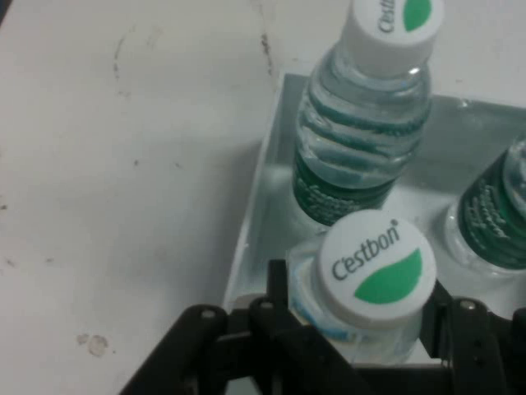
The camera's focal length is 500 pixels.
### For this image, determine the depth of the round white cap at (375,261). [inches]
It's roughly 5.7 in from the lens.

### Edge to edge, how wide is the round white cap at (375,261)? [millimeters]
Roughly 33 mm.

